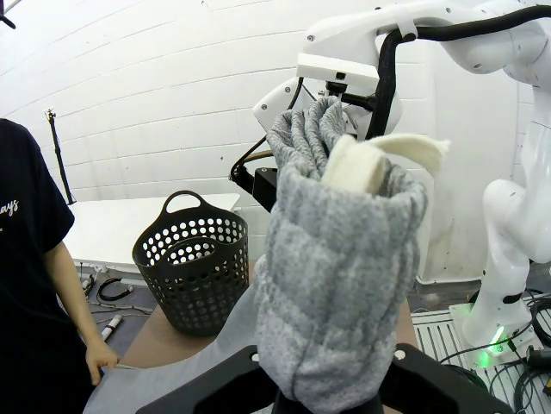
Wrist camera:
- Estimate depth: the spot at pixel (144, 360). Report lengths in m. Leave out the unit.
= 0.54
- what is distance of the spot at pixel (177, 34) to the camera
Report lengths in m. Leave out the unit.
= 1.47
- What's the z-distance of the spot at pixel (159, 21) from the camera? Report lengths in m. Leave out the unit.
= 1.45
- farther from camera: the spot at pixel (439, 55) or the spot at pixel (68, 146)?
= spot at pixel (68, 146)
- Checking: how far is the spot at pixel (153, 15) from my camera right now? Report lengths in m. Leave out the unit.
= 1.43
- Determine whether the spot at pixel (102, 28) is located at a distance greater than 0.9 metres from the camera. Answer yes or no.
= Yes.
